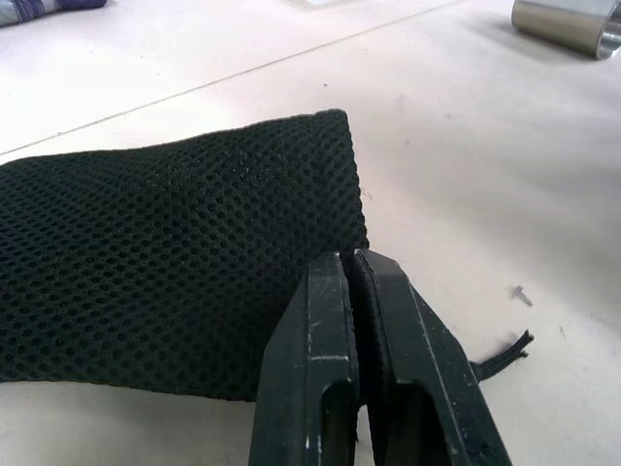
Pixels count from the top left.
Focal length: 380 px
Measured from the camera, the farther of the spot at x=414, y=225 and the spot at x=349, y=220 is the spot at x=414, y=225.
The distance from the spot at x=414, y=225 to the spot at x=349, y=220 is 0.042 meters.
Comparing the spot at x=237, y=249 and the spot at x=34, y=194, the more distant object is the spot at x=34, y=194.
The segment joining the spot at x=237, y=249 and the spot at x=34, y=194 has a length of 0.085 meters.
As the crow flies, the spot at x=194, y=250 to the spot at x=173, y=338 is 0.028 meters.
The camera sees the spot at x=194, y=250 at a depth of 0.114 meters.
